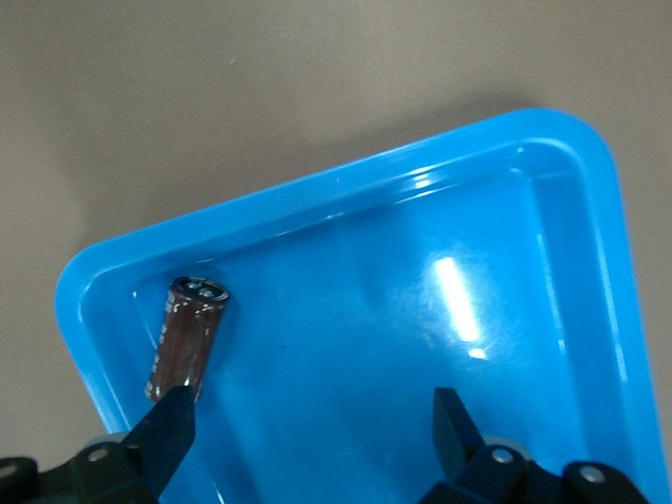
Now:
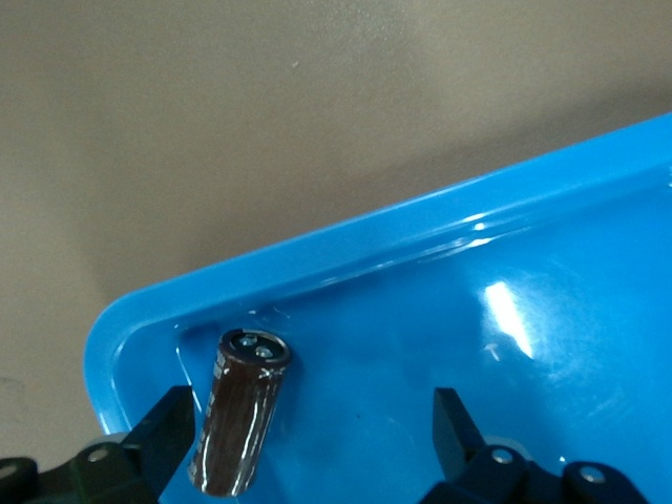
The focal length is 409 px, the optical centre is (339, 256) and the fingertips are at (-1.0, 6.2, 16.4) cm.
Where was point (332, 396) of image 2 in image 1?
[263, 330]
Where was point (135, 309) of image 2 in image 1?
[99, 257]
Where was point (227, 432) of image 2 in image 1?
[176, 354]
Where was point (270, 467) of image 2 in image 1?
[214, 390]
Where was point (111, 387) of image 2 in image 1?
[79, 321]
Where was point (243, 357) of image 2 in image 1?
[189, 296]
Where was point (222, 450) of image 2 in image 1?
[172, 369]
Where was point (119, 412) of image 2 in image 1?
[86, 342]
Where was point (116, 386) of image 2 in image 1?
[83, 321]
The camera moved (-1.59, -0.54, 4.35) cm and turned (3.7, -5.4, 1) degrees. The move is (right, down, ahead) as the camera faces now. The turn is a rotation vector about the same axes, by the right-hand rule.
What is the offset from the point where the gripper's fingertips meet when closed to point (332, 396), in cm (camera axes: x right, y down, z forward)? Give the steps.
In image 1: (263, 330)
Lens distortion: small
Without the rotation = (263, 330) rotated by (-3.7, 5.4, -1) degrees = (303, 358)
Shift in y = 358 - 396 = -38 px
Pixels from centre = 358 - 256 = 102 px
Depth = (focal length * move down - pixels from centre * move ahead) / shift = (409 * (-0.54) - 102 * 4.35) / (-38) = (-220.86 - 443.7) / (-38) = -664.56 / (-38) = 17.5 cm
Right of the camera = (x - centre x) * depth / focal length = (332 - 339) * 17.5 / 409 = -0.3 cm
Down from the camera = (y - centre y) * depth / focal length = (396 - 256) * 17.5 / 409 = 6.0 cm
Offset = (right, down, depth) - fingertips = (-0.3, 6.0, 17.5) - (-1.0, 6.2, 16.4) = (0.7, -0.2, 1.1) cm
Between the fingers? maybe
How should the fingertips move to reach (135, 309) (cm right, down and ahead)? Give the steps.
In image 1: (99, 257)
Lens distortion: small
Without the rotation = (99, 257) rotated by (-3.7, 5.4, -1) degrees = (148, 286)
Shift in y = 286 - 309 = -23 px
Pixels from centre = 286 - 256 = 30 px
Depth = (focal length * move down - pixels from centre * move ahead) / shift = (409 * (-0.54) - 30 * 4.35) / (-23) = (-220.86 - 130.5) / (-23) = -351.36 / (-23) = 15.3 cm
Right of the camera = (x - centre x) * depth / focal length = (135 - 339) * 15.3 / 409 = -7.6 cm
Down from the camera = (y - centre y) * depth / focal length = (309 - 256) * 15.3 / 409 = 2.0 cm
Offset = (right, down, depth) - fingertips = (-7.6, 2.0, 15.3) - (-1.0, 6.2, 16.4) = (-6.6, -4.2, -1.1) cm
Between the fingers? no
